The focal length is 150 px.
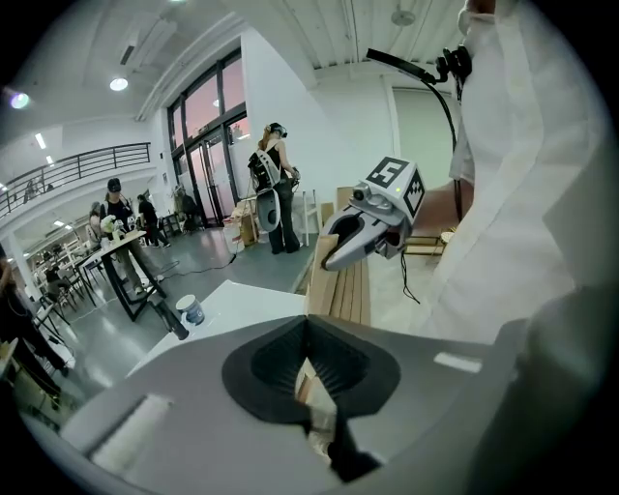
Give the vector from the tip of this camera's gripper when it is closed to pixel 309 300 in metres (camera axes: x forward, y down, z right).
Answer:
(0.108, 0.032, -0.004)

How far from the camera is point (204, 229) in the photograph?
12.445 feet

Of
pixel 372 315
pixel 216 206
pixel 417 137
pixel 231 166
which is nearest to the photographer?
pixel 372 315

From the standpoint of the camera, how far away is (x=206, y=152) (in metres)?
3.002

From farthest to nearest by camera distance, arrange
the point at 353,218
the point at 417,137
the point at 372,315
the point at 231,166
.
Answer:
the point at 231,166 > the point at 417,137 > the point at 372,315 > the point at 353,218

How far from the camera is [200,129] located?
2.683 meters

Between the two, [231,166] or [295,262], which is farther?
[231,166]

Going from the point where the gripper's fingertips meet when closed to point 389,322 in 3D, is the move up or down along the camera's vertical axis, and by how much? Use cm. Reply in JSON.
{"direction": "down", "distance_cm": 62.4}

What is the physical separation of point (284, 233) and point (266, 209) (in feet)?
1.305

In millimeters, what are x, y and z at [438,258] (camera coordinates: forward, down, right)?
(1806, 207, 2044)

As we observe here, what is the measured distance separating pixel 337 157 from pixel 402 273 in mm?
1950

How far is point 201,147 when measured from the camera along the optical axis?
9.713ft

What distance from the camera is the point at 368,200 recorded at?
203 mm

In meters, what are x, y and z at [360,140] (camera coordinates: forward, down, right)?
(1.870, -1.592, 0.817)

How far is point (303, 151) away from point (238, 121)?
189.7 cm

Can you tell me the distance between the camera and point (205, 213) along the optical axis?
3890mm

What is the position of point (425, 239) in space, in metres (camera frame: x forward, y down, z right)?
(2.059, -0.100, 1.988)

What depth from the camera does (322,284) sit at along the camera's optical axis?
214 mm

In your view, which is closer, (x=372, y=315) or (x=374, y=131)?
(x=372, y=315)

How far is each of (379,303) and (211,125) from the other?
4797mm

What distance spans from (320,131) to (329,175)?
0.736m

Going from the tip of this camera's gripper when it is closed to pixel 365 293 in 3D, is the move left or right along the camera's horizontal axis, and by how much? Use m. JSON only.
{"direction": "right", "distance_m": 0.568}

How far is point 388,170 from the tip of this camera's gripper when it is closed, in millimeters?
203

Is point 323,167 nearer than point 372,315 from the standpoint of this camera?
No

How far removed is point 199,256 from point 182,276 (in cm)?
58.9

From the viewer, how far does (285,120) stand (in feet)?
6.530

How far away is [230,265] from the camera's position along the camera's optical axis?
179.6cm
